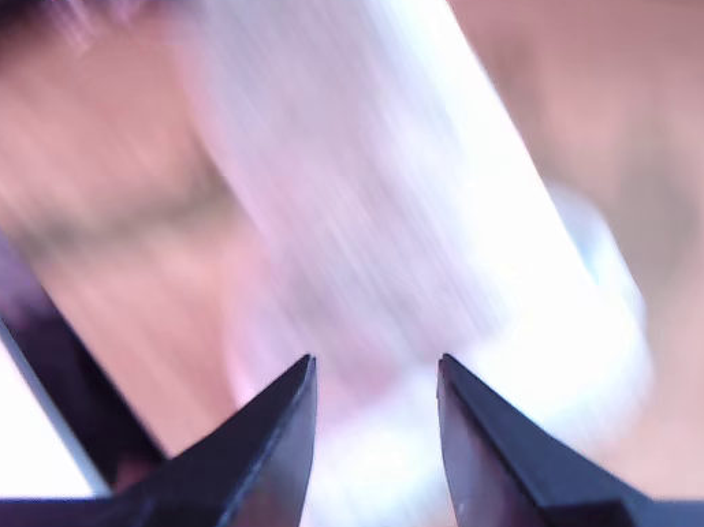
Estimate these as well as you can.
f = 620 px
**Depth reading at the spot at pixel (345, 494) (cm)?**
About 22.3 cm.

**Depth reading at the spot at pixel (591, 235) (cm)?**
About 25.8 cm.

**Depth reading at the spot at pixel (539, 115) (cm)?**
About 32.4 cm.

**Depth reading at the spot at pixel (666, 422) (cm)?**
About 19.7 cm.

